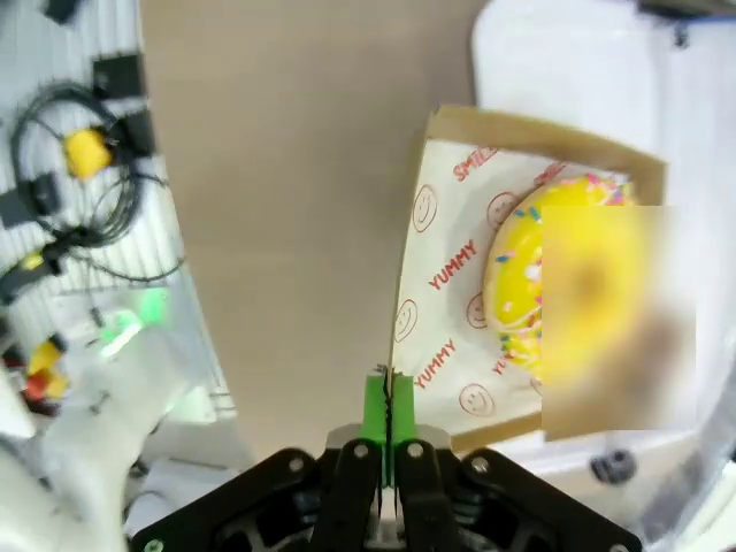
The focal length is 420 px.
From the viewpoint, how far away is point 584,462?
40.6 cm

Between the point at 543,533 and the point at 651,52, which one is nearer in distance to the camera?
the point at 543,533

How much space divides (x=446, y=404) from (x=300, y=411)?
0.906 ft

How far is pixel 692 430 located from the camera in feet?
1.290

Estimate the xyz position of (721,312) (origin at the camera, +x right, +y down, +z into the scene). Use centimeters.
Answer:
(37.3, 2.9, 32.8)

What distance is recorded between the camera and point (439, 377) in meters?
0.162

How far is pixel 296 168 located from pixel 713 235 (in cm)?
38.5

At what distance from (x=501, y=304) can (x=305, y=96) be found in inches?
8.42

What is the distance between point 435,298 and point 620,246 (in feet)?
0.273

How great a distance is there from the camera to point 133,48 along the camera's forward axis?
1.240ft

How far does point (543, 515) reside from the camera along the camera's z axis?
77 millimetres

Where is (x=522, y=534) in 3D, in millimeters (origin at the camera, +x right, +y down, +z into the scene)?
(35, 58, 80)

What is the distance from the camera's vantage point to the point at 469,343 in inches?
6.41

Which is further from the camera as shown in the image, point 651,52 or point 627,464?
point 627,464

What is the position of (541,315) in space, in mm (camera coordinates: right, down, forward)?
(67, 12, 154)

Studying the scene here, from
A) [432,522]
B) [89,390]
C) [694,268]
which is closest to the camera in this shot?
[432,522]

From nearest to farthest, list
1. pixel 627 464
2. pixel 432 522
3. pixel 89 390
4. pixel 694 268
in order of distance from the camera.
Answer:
pixel 432 522
pixel 694 268
pixel 627 464
pixel 89 390

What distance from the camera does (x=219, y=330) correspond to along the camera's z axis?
1.208 ft

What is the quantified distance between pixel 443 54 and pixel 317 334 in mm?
251

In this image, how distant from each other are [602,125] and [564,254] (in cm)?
18.9

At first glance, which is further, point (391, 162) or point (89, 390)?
point (89, 390)

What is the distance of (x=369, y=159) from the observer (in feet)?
0.978

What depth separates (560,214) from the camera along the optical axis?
14.9 cm
